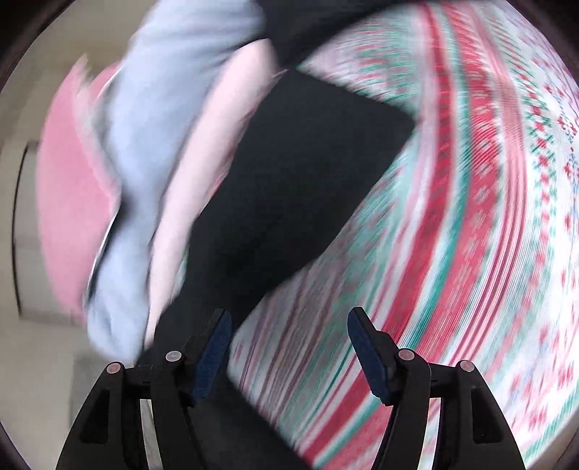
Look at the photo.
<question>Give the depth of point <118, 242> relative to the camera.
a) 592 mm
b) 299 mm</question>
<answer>b)</answer>
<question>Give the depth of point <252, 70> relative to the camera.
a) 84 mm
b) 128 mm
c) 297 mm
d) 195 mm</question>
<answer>d)</answer>
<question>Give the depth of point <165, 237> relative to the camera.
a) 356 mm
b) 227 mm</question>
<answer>a)</answer>
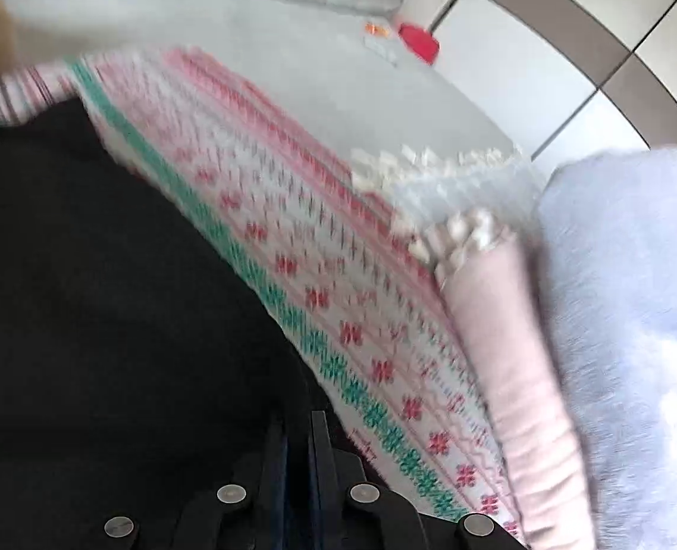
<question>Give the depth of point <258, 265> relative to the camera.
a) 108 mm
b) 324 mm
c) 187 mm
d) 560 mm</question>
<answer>c)</answer>
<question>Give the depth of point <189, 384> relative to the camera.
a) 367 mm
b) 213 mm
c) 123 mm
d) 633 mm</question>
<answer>c)</answer>
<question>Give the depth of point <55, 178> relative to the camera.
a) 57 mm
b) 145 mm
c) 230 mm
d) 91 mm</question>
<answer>b)</answer>
